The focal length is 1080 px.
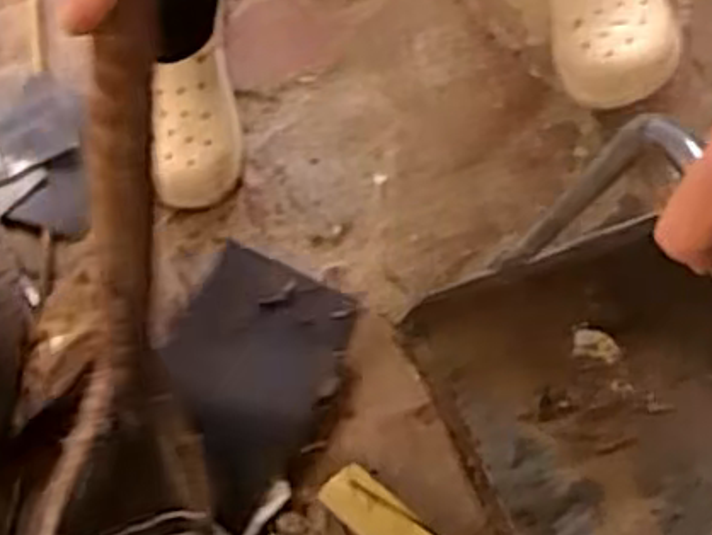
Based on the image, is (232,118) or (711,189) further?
(232,118)

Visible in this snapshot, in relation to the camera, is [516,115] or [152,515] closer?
[152,515]

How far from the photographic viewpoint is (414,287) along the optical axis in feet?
3.093

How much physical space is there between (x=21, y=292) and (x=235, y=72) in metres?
0.276

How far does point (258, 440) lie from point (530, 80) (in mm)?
414

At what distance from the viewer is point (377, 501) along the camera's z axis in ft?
2.843

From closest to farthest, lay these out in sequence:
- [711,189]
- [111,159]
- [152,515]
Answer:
1. [711,189]
2. [111,159]
3. [152,515]

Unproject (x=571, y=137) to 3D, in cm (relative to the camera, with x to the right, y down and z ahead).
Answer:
(19.8, -11.9, 98.4)

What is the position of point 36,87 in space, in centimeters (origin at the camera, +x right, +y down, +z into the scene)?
(-29.2, -16.4, 100.4)

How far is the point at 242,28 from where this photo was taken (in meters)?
1.017

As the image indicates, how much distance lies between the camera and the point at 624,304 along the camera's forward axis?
0.922 m

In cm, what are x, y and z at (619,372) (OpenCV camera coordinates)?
(22.1, 8.8, 89.2)

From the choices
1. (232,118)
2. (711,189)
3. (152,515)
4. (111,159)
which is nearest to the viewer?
(711,189)

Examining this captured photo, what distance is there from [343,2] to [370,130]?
0.441ft

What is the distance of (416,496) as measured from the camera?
2.895 feet

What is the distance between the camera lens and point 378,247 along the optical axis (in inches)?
37.49

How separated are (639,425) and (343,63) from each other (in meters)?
0.425

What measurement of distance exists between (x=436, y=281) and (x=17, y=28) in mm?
459

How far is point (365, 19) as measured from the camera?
1.025 m

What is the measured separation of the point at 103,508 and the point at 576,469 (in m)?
0.383

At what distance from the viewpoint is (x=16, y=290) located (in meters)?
0.937

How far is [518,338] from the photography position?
92.0 centimetres
